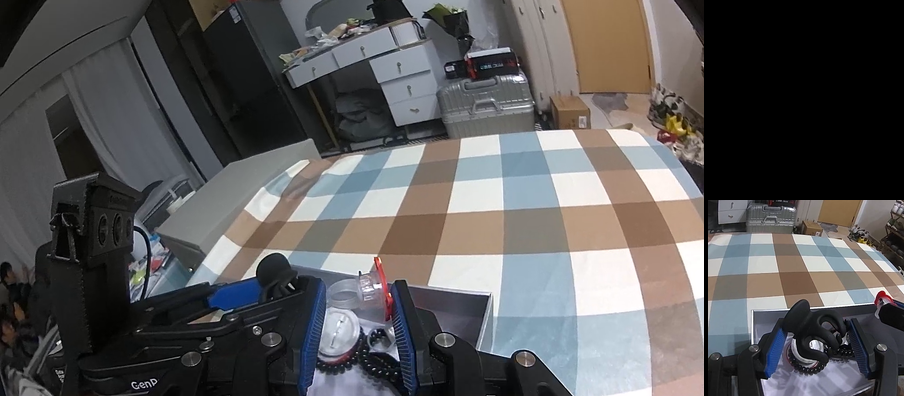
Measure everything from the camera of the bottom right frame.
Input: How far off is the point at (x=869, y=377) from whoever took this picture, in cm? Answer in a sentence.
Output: The point at (x=869, y=377) sits 6.2 centimeters from the camera.
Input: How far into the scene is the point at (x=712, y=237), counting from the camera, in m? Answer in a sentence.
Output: The distance between the lens and the point at (x=712, y=237) is 0.308 meters.
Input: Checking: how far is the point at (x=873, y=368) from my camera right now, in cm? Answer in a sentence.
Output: The distance between the lens and the point at (x=873, y=368) is 6.3 centimeters.
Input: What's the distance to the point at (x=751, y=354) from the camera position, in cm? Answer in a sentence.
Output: In camera coordinates, the point at (x=751, y=354) has a depth of 7.2 centimeters.
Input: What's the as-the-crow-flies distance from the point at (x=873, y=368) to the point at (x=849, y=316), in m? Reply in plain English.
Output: Straight-line distance, the point at (x=873, y=368) to the point at (x=849, y=316): 0.119 meters.
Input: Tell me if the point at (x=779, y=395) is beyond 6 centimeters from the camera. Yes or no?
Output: yes
